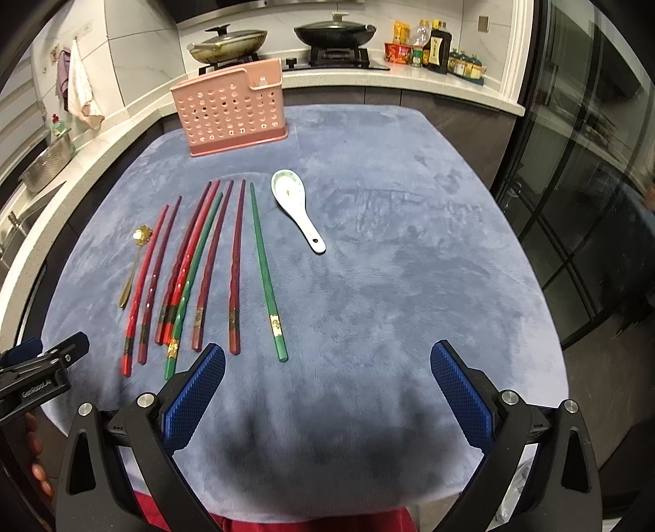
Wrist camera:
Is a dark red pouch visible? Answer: No
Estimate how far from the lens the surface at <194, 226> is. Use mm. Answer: Approximately 274 millimeters
